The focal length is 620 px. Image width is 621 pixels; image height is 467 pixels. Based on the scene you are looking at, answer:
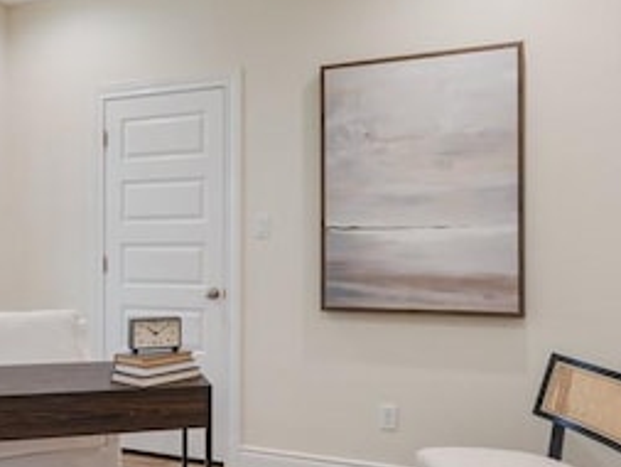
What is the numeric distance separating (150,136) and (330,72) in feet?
3.54

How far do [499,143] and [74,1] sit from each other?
260 centimetres

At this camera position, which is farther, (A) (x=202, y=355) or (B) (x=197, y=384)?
(A) (x=202, y=355)

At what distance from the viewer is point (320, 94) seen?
3217mm

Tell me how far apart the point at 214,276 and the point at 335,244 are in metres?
0.70

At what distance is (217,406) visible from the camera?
328 cm

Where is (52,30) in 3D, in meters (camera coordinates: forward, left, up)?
(3.71, 1.63, 1.26)

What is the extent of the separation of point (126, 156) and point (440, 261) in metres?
1.86

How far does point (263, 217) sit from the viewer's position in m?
3.28

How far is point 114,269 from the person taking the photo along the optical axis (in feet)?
11.6

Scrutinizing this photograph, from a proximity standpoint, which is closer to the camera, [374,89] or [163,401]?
[163,401]

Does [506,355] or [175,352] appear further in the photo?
[506,355]

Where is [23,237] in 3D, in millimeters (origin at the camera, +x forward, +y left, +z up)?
(3736, 1858, -25)

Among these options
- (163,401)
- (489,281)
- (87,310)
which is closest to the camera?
(163,401)

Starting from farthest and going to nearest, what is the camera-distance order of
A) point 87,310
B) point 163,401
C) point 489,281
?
point 87,310 > point 489,281 > point 163,401

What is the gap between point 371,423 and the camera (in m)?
3.08

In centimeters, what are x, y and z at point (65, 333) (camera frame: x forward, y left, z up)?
(235, 100, -40)

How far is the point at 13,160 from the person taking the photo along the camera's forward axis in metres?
3.77

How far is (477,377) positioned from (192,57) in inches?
87.7

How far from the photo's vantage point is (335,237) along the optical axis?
3139 mm

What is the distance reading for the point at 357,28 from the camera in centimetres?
321

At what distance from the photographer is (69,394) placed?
5.59 feet

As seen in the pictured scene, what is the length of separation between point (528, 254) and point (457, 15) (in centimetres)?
116
